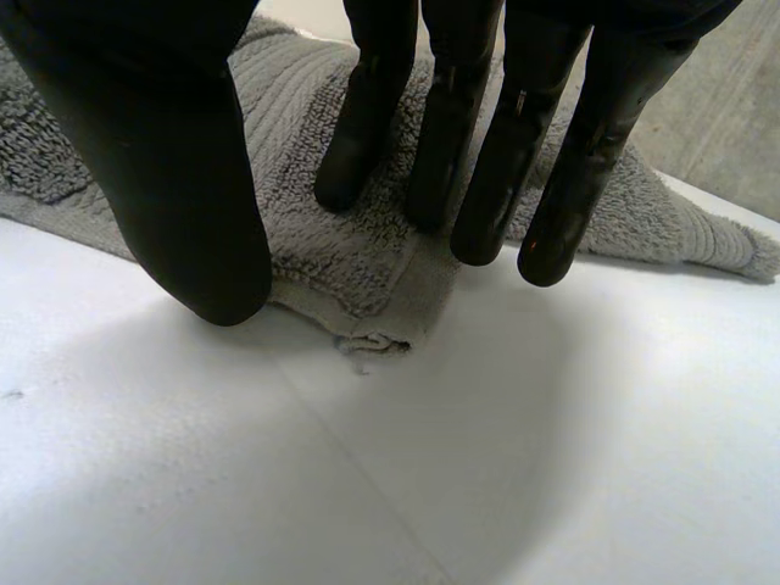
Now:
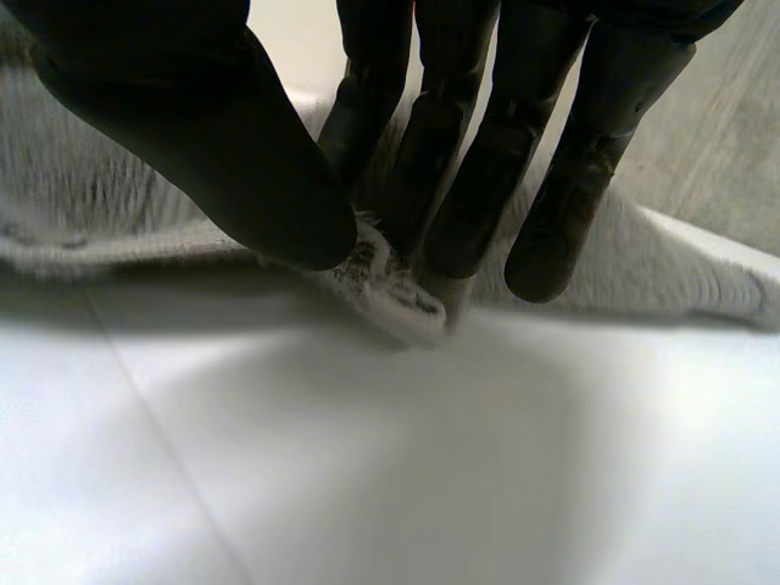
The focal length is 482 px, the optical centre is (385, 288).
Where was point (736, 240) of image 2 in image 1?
[742, 206]
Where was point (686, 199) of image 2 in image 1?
[697, 163]
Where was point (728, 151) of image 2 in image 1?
[743, 116]
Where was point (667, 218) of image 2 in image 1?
[676, 181]
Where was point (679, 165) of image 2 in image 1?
[693, 128]
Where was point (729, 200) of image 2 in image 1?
[739, 165]
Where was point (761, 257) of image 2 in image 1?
[763, 223]
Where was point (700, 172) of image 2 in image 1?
[713, 136]
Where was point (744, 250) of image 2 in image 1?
[748, 215]
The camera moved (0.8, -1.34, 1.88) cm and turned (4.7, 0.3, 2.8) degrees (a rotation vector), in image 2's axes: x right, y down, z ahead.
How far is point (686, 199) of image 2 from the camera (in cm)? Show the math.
In image 1: (697, 163)
Lens distortion: small
With the camera's turn undone = (697, 163) rotated by (-4.7, -0.3, -2.8) degrees = (682, 190)
Shift in y = 190 − 199 = -9 px, too small to triangulate
Depth by eye ≈ 49.6 cm
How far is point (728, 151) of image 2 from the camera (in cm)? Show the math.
In image 1: (743, 116)
Lens distortion: small
With the camera's turn undone = (743, 116) rotated by (-4.7, -0.3, -2.8) degrees = (722, 143)
Shift in y = 143 − 151 = -8 px, too small to triangulate
Depth by eye ≈ 46.4 cm
